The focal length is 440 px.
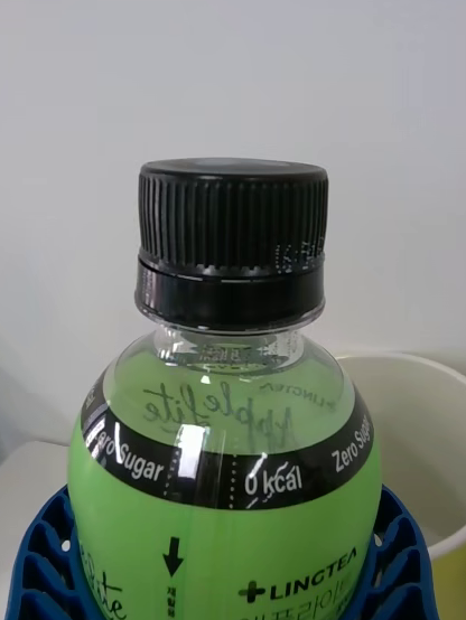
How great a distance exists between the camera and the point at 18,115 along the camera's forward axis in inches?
16.69

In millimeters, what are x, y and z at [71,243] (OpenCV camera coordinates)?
(-181, -74, 487)

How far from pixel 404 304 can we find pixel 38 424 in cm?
67.5

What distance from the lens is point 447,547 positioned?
9.94 inches

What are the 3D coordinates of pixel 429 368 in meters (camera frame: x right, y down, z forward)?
(0.169, 0.051, 0.383)

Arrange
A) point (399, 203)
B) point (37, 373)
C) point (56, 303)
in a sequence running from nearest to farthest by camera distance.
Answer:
point (399, 203), point (56, 303), point (37, 373)

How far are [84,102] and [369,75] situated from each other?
24.4 cm

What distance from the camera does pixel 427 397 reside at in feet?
1.277

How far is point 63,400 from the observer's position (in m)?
0.695

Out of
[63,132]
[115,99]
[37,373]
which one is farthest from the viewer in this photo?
[37,373]

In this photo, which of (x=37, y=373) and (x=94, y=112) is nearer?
(x=94, y=112)

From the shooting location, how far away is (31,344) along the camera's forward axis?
25.04 inches

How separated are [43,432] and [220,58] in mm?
706

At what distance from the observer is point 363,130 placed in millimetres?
315

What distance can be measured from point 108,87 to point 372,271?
0.272 metres

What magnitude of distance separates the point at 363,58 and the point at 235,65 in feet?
0.295

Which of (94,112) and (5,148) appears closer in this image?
(94,112)

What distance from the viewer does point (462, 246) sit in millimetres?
326

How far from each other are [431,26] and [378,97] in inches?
1.84

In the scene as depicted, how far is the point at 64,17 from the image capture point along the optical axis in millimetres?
359

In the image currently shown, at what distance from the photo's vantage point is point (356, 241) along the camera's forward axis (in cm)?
35.5

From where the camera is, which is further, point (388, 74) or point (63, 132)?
point (63, 132)

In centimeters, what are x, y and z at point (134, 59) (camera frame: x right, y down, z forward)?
(-7.9, -20.1, 35.5)
